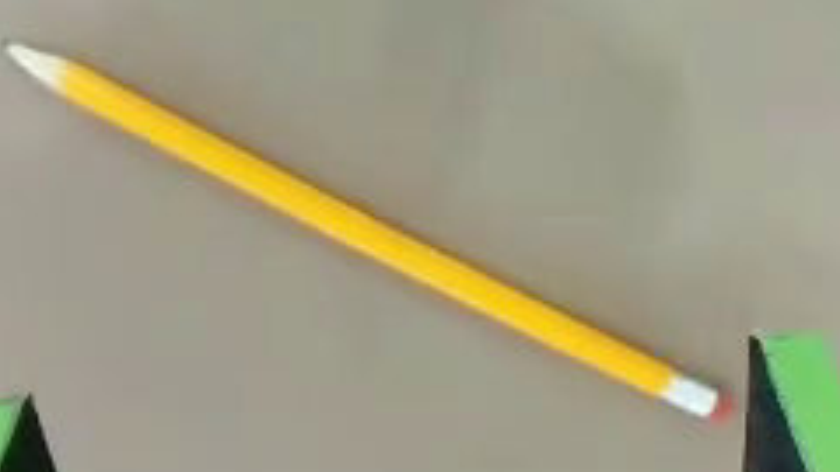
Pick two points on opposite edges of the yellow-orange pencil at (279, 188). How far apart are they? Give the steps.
Physical span ≈ 18.7 cm
Edges: (7, 49), (723, 416)
Span in pixels = √((723 - 7)² + (416 - 49)²) = 805 px
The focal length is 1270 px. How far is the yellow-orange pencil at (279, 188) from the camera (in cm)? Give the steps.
Depth = focal length · physical span / span in pixels = 1270 · 18.7 / 805 = 29.5 cm
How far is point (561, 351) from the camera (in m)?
0.28
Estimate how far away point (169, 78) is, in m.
0.28
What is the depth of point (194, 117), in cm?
27.9
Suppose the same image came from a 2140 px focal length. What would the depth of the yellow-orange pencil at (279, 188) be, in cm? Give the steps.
Depth = focal length · physical span / span in pixels = 2140 · 18.7 / 805 = 49.7 cm
